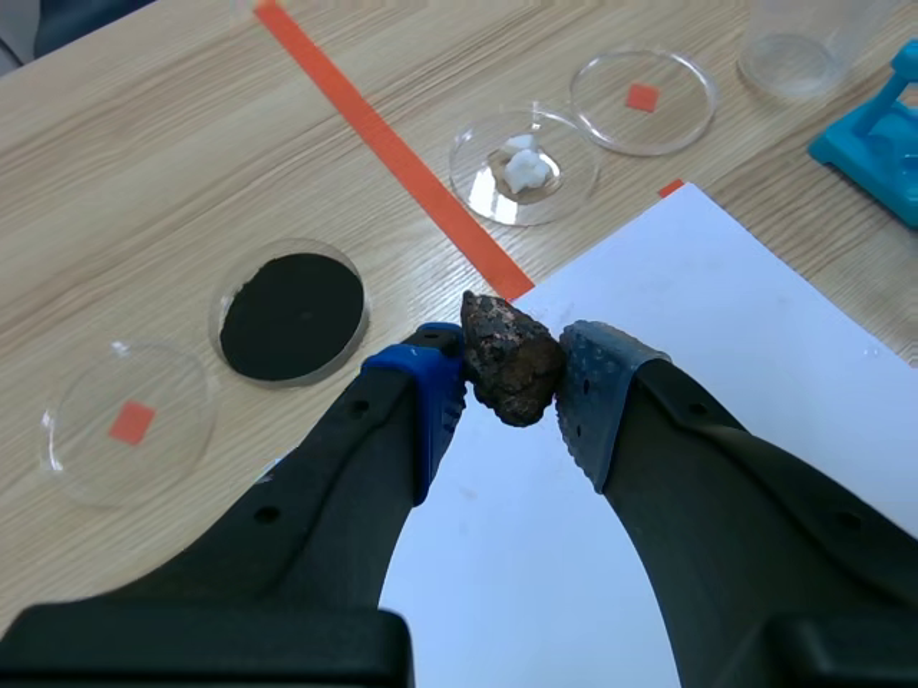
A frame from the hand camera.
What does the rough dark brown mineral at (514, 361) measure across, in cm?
2.7
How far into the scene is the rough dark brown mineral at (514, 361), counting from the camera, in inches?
5.3
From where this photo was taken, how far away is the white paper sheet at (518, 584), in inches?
9.9
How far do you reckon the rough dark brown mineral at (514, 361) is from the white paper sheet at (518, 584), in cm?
15.6
